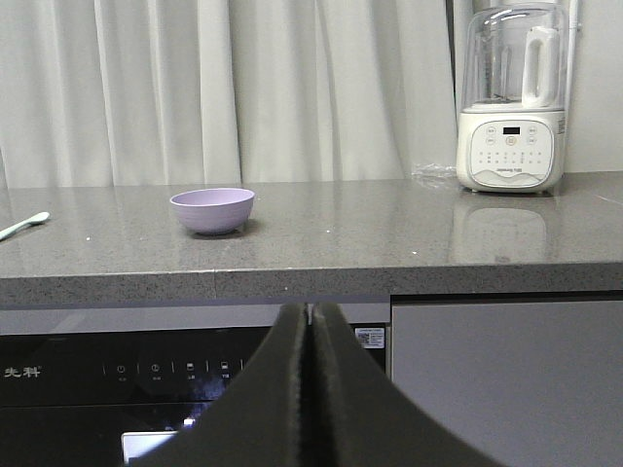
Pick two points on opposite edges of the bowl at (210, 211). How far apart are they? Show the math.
True size ~ 11.5 cm
Opposite edges: (174, 211), (250, 211)
Size in the image = 250 - 174 = 76 px
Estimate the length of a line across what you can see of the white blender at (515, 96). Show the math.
True size ~ 23.5 cm
Opposite edges: (462, 91), (568, 101)
Size in the image = sqrt((568 - 462)**2 + (101 - 91)**2) = 106 px
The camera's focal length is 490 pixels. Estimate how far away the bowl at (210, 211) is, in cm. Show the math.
Depth = focal length * true size / size in the image = 490 * 11.5 / 76 = 74.1 cm
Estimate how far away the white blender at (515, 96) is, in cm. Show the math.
Depth = focal length * true size / size in the image = 490 * 23.5 / 106 = 108.6 cm
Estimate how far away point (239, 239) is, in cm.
73.8
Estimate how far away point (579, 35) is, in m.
1.135
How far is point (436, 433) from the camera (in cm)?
6.9
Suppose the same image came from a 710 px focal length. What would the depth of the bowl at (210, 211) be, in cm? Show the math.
Depth = focal length * true size / size in the image = 710 * 11.5 / 76 = 107.4 cm
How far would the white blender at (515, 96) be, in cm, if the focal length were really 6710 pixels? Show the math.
Depth = focal length * true size / size in the image = 6710 * 23.5 / 106 = 1487.6 cm
